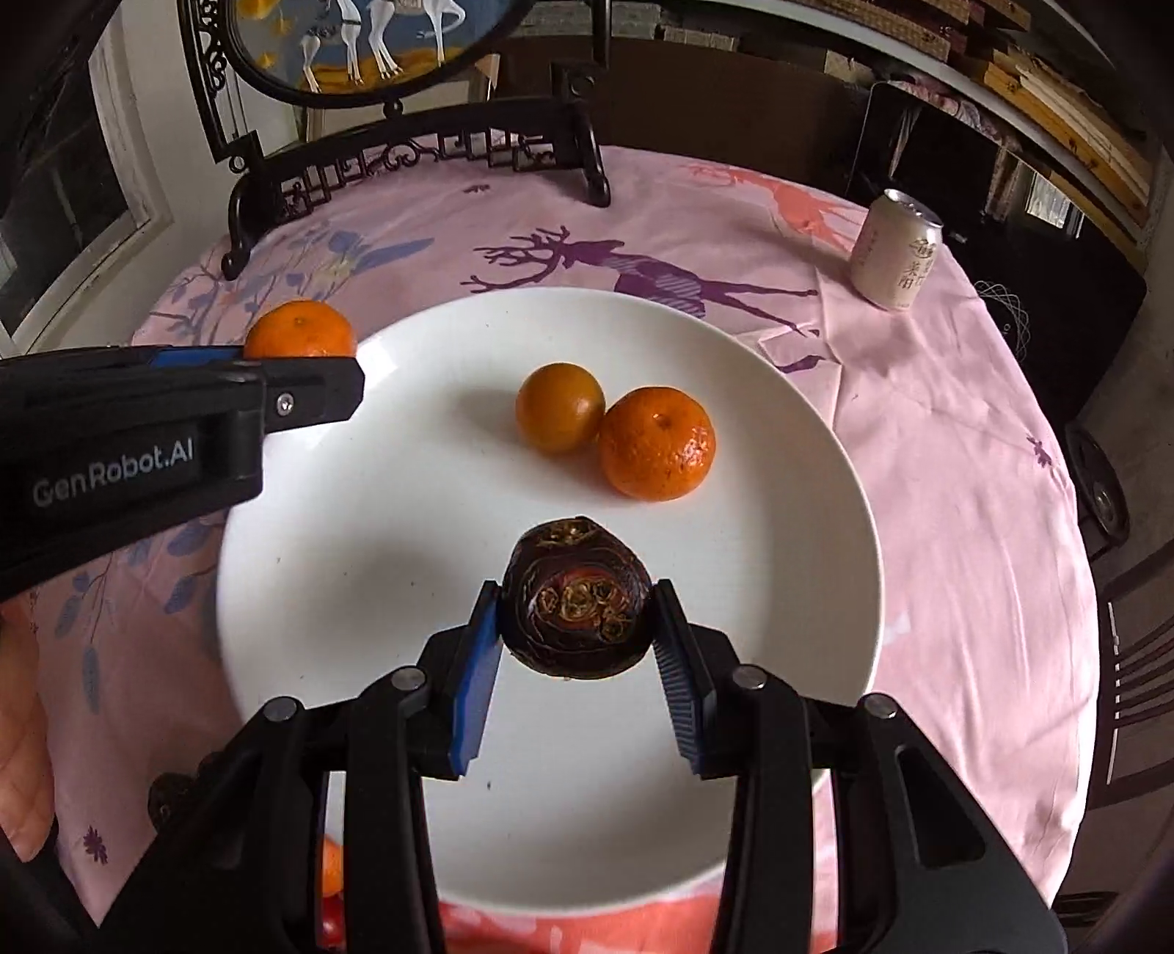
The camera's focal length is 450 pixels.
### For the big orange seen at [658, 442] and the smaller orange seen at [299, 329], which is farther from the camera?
the big orange

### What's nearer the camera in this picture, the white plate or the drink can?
The white plate is closer to the camera.

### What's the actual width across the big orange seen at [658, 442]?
It's about 4.4 centimeters across.

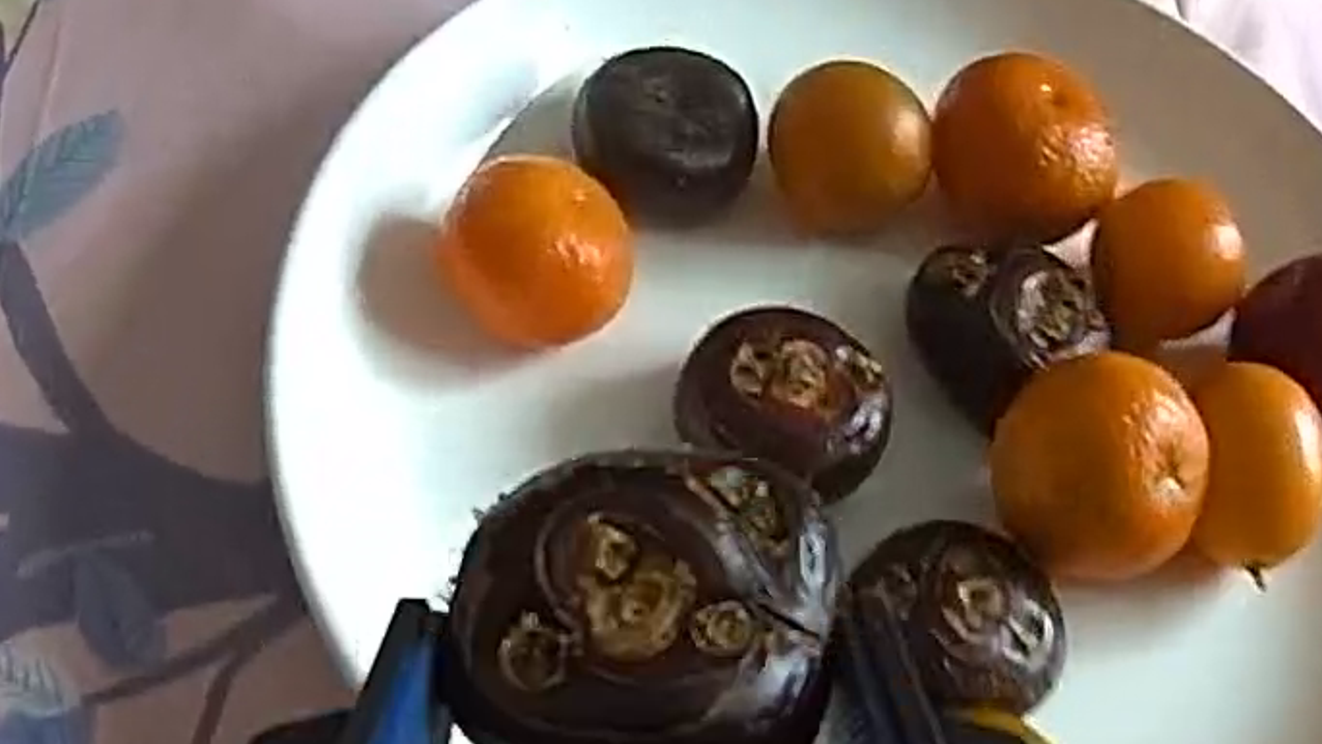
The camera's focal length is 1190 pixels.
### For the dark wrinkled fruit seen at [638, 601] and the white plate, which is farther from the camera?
the white plate

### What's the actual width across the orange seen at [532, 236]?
It's about 3.7 centimeters across.

